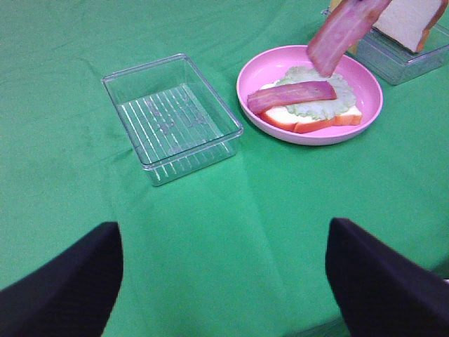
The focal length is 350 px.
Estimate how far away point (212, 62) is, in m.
0.609
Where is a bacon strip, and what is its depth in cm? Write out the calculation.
Pixel: (262, 100)
Opposite edges: (247, 103), (332, 87)
Span in pixels = √((332 - 247)² + (103 - 87)²) = 86 px
Real span ≈ 12.7 cm
Distance = focal length × real span / span in pixels = 350 × 12.7 / 86 = 51.7 cm
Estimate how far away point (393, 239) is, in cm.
38.7
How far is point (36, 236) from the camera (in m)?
0.392
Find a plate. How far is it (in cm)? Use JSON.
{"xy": [267, 67], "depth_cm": 57.2}
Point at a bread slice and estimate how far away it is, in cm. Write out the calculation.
Pixel: (278, 116)
Opposite edges: (264, 120), (360, 119)
Span in pixels = √((360 - 264)² + (120 - 119)²) = 96 px
Real span ≈ 13.5 cm
Distance = focal length × real span / span in pixels = 350 × 13.5 / 96 = 49.2 cm
